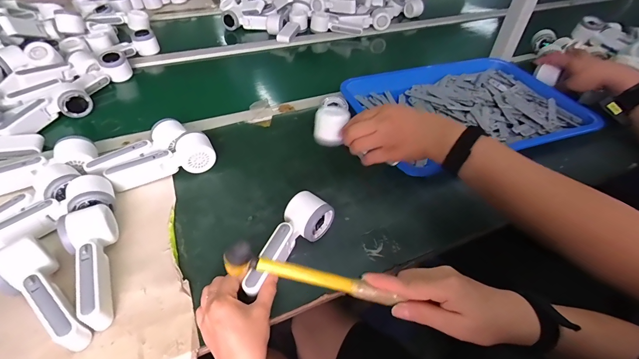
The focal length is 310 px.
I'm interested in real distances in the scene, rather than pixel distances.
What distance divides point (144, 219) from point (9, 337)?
0.632 ft

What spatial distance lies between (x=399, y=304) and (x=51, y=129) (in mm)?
761

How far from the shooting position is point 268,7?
3.466 ft

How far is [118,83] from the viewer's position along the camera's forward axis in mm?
765

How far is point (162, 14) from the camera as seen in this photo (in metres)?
1.131

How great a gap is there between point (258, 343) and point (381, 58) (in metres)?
1.261

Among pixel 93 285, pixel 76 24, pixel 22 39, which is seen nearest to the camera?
pixel 93 285

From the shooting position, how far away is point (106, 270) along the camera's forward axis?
40.4 centimetres

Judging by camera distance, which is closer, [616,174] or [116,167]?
[116,167]

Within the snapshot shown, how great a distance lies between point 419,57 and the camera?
126.3 centimetres

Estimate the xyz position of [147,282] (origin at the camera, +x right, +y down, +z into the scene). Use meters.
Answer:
(-0.225, 0.135, 0.408)

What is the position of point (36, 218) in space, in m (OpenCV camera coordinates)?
(-0.392, 0.054, 0.433)

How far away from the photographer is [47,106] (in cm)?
62.5

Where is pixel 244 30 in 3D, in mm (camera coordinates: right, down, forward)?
(-239, -479, 1002)

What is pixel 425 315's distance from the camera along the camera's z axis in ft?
0.975

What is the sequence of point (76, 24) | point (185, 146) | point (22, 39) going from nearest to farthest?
1. point (185, 146)
2. point (22, 39)
3. point (76, 24)

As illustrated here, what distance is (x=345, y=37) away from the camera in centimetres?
101.5

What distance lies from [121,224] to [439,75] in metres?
0.780

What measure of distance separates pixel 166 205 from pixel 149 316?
17.4 cm

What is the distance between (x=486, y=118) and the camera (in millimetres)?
668

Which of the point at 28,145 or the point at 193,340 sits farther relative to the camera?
the point at 28,145

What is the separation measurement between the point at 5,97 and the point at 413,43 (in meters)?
1.209

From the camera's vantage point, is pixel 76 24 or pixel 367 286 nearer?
pixel 367 286
